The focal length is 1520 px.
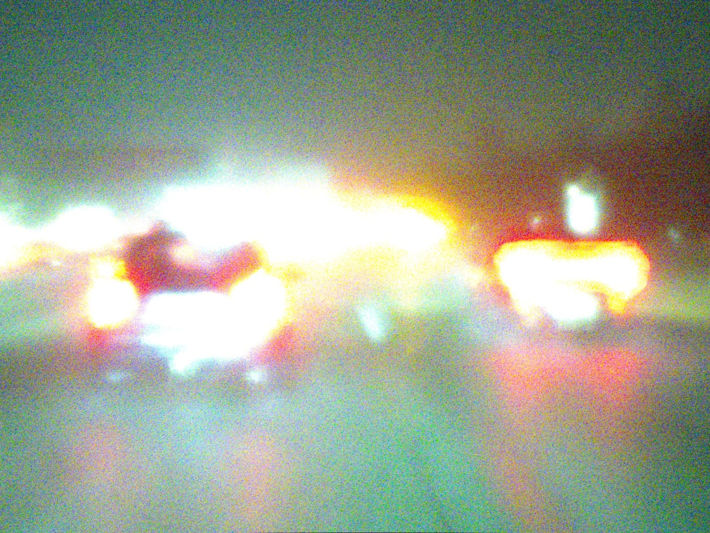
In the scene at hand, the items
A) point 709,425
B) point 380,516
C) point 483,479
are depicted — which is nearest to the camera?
point 380,516

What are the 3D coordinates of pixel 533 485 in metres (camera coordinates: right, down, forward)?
(1.01, 1.24, 8.66)

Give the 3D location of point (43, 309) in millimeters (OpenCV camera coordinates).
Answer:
(-2336, 323, 11432)

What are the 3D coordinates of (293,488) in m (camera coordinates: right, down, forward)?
(-0.34, 1.22, 8.44)

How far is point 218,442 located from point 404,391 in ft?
10.7

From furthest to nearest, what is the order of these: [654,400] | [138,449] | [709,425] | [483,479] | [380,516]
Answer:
[654,400] > [709,425] > [138,449] > [483,479] > [380,516]

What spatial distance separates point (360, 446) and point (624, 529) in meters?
2.62

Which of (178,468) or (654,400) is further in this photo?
(654,400)

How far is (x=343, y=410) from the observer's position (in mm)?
11626

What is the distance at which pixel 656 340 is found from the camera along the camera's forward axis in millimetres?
17550

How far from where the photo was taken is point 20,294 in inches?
445

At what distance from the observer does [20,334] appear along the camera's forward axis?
36.8ft

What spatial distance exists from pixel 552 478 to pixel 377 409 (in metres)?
3.06

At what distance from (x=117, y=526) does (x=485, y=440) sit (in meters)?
3.47

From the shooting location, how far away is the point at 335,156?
215ft

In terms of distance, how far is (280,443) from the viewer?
9.75m

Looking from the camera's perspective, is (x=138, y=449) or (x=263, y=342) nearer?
(x=138, y=449)

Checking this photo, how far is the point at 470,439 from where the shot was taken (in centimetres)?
1007

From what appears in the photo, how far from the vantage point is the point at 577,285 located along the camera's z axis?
17.4 meters

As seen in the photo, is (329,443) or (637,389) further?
(637,389)

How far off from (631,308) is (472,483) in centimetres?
924

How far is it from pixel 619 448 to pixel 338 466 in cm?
195

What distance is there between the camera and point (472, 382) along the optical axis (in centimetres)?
1372
